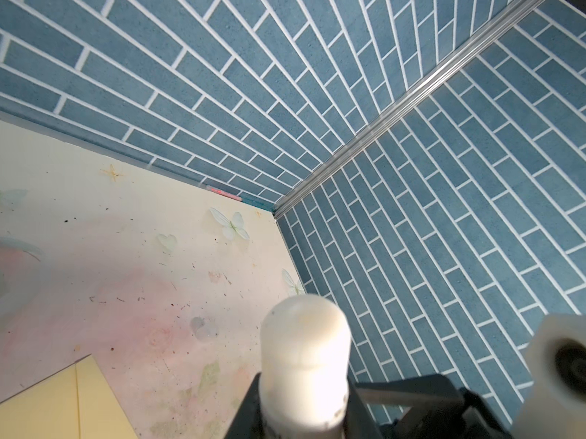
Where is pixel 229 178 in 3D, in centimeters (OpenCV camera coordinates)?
(-16.9, -9.7, 66.9)

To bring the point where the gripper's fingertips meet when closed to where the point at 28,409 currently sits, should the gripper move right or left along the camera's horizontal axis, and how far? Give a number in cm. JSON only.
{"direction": "left", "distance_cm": 24.2}

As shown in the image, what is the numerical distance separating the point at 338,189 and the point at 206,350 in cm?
55.6

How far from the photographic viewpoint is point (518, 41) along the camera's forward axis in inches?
23.08

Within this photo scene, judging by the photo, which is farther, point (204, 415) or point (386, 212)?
point (386, 212)

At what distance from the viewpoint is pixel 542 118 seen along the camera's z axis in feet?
1.756

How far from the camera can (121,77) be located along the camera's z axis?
0.397 meters

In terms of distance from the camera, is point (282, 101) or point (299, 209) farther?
point (299, 209)

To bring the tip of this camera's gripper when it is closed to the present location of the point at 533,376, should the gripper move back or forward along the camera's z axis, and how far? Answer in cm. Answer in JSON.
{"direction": "forward", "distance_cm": 1.9}

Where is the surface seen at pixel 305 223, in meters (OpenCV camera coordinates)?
(0.041, 0.019, 0.818)

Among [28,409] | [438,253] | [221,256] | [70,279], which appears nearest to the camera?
[28,409]

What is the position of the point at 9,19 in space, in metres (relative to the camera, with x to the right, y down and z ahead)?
(-0.324, -0.214, 0.312)

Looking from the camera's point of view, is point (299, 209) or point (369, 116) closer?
point (369, 116)

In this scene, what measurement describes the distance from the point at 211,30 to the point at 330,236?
1.767ft

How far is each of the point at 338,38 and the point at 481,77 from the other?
39.2 centimetres

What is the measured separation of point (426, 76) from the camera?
25.79 inches

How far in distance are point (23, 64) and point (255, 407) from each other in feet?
1.625

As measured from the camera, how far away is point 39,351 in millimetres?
243

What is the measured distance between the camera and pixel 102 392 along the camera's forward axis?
0.845ft

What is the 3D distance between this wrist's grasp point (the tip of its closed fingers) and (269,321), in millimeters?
46

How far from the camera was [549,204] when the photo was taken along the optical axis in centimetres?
50.1

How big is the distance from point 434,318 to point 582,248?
11.91 inches

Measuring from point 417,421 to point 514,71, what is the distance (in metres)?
0.749

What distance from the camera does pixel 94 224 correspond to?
0.358 meters

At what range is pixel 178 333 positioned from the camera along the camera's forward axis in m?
0.359

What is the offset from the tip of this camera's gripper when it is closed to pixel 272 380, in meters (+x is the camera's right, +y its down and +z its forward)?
(-0.006, -0.023, -0.034)

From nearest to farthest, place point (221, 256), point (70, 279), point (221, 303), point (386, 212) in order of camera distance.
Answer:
point (70, 279)
point (221, 303)
point (221, 256)
point (386, 212)
